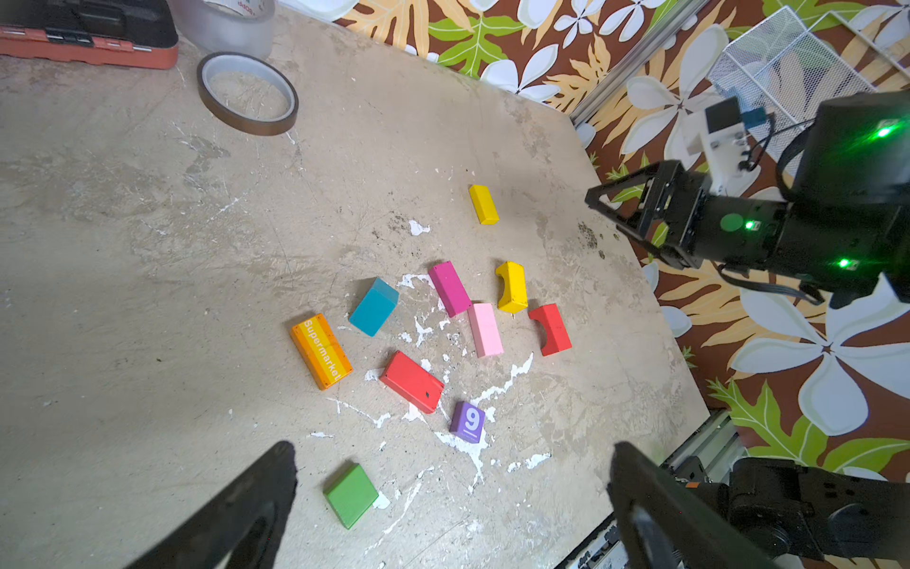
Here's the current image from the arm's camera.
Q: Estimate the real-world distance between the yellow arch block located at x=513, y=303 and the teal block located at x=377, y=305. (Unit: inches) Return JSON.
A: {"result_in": 7.1}
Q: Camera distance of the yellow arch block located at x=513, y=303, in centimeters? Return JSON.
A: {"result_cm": 41.2}
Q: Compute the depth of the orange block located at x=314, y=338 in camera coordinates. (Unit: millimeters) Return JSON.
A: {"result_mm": 278}
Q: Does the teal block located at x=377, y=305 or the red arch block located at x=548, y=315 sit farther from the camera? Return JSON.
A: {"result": "red arch block"}
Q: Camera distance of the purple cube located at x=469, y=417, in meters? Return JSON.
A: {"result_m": 0.327}
